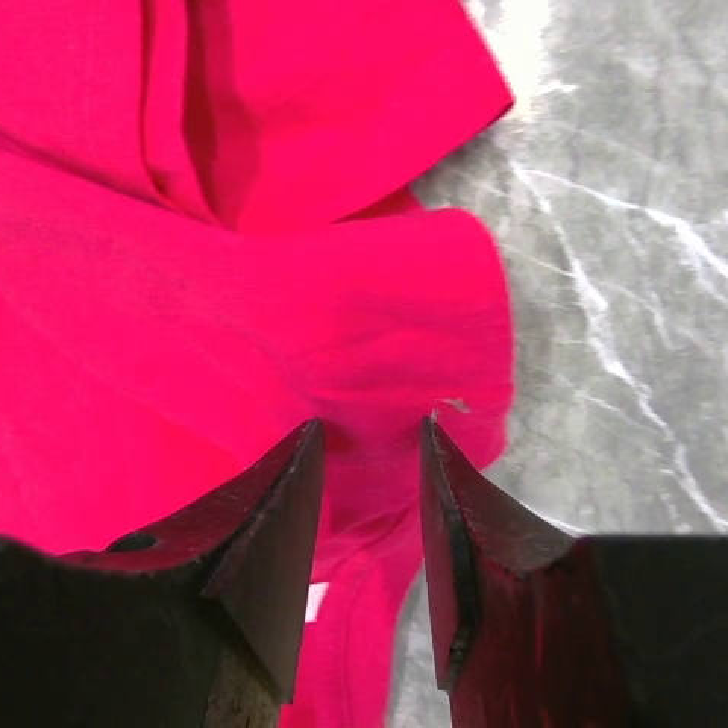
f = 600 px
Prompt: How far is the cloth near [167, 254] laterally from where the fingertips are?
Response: 5.3 centimetres to the left

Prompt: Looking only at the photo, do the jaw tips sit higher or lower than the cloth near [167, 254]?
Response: lower

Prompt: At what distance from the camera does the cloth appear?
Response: 15.6 centimetres

